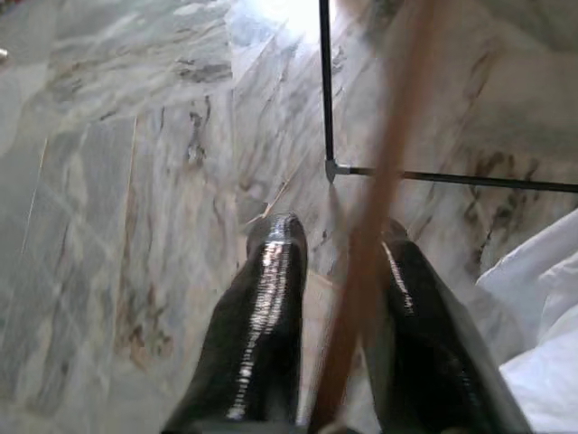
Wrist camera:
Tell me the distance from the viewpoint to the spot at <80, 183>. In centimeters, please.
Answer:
102.4
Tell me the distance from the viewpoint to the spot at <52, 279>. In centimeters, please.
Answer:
92.9
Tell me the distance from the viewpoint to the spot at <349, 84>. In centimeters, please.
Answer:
96.2
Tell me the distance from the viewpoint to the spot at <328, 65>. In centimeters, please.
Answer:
66.6
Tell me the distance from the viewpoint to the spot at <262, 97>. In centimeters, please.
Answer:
100.5
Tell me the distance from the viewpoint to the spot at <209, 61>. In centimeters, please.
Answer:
109.7
